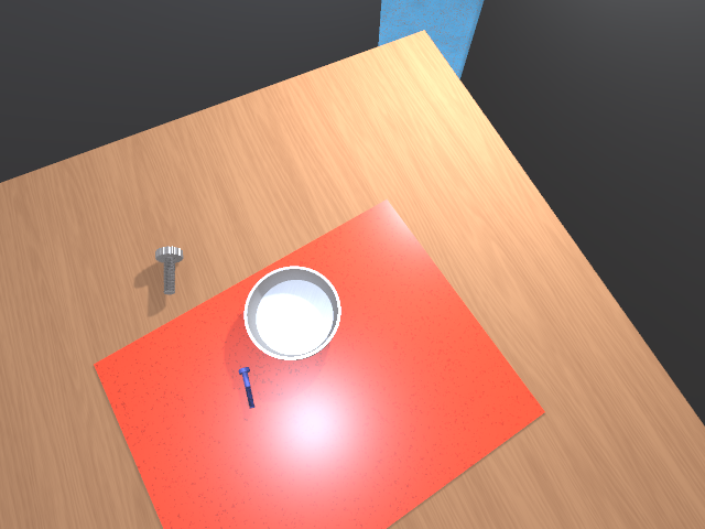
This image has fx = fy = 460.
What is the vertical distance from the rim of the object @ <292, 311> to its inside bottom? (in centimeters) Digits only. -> 2.0
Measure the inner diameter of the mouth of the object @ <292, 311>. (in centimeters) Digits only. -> 9.4
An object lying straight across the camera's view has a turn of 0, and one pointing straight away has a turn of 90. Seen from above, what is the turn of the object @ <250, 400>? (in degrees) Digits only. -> 73
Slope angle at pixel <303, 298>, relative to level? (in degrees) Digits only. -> 0
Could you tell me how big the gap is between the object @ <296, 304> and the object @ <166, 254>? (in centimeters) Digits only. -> 8.3
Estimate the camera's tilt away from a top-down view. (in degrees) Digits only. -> 21
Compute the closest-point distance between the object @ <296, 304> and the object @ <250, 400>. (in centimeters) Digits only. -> 2.3
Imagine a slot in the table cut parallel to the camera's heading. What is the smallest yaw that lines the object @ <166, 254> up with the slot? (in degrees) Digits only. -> 9
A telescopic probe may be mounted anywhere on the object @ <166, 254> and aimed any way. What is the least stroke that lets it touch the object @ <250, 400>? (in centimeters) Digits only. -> 11.2
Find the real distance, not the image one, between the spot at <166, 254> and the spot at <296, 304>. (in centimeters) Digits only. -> 15.2
